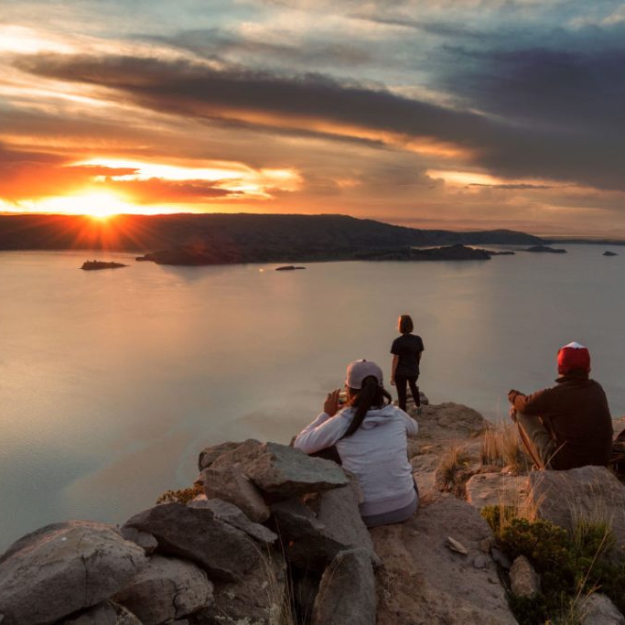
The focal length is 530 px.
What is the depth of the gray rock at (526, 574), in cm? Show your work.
Edge pixels: (524, 556), (524, 597)
Actual span ≈ 34.3 cm
Span in the image = 597 - 556 = 41 px
Depth = focal length · actual span / span in the image = 530 · 34.3 / 41 = 443.4 cm
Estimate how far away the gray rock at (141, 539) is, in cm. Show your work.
Edge pixels: (121, 528), (155, 551)
Actual span ≈ 26.7 cm
Span in the image = √((155 - 121)² + (551 - 528)²) = 41 px
Depth = focal length · actual span / span in the image = 530 · 26.7 / 41 = 345.1 cm
